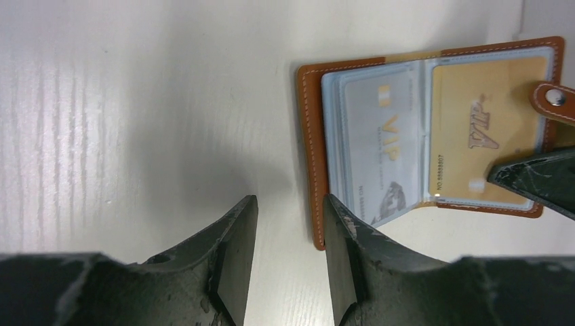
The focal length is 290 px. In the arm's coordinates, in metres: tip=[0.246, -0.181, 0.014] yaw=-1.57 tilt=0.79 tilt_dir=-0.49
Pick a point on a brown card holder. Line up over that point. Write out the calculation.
Brown card holder: pixel (310, 71)
Going straight down, the gripper lands at: (280, 195)
Gap right in the picture: about 0.015 m
Gap up in the picture: about 0.064 m
Picture right, in the arm's axes = (cos(yaw), sin(yaw)) = (cos(-1.57), sin(-1.57)) = (0.001, -1.000)
Picture up, in the arm's axes = (-sin(yaw), cos(yaw)) = (1.000, 0.001)
Move = gap right * picture right + gap up * picture up = 0.015 * (0.001, -1.000) + 0.064 * (1.000, 0.001) = (0.064, -0.015) m
Target = tip + move = (0.246, -0.181) + (0.064, -0.015) = (0.310, -0.196) m
Length of the move = sqrt(0.064^2 + (-0.015)^2) = 0.066 m
Lined up already (within 0.02 m)? 0.066 >= 0.02, so no
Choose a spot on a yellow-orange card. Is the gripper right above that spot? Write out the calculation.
Yellow-orange card: pixel (485, 120)
Going straight down, the gripper lands at: (280, 195)
Gap right in the picture: about 0.117 m
Gap up in the picture: about 0.038 m
Picture right, in the arm's axes = (cos(yaw), sin(yaw)) = (cos(-1.57), sin(-1.57)) = (0.001, -1.000)
Picture up, in the arm's axes = (-sin(yaw), cos(yaw)) = (1.000, 0.001)
Move = gap right * picture right + gap up * picture up = 0.117 * (0.001, -1.000) + 0.038 * (1.000, 0.001) = (0.038, -0.117) m
Target = tip + move = (0.246, -0.181) + (0.038, -0.117) = (0.284, -0.298) m
Length of the move = sqrt(0.038^2 + (-0.117)^2) = 0.123 m
Lined up (within 0.02 m)? 0.123 >= 0.02, so no
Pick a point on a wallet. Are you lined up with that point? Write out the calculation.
Wallet: pixel (415, 118)
Going straight down, the gripper lands at: (280, 195)
Gap right in the picture: about 0.086 m
Gap up in the picture: about 0.039 m
Picture right, in the arm's axes = (cos(yaw), sin(yaw)) = (cos(-1.57), sin(-1.57)) = (0.001, -1.000)
Picture up, in the arm's axes = (-sin(yaw), cos(yaw)) = (1.000, 0.001)
Move = gap right * picture right + gap up * picture up = 0.086 * (0.001, -1.000) + 0.039 * (1.000, 0.001) = (0.039, -0.086) m
Target = tip + move = (0.246, -0.181) + (0.039, -0.086) = (0.285, -0.267) m
Length of the move = sqrt(0.039^2 + (-0.086)^2) = 0.094 m
Lined up (within 0.02 m)? 0.094 >= 0.02, so no
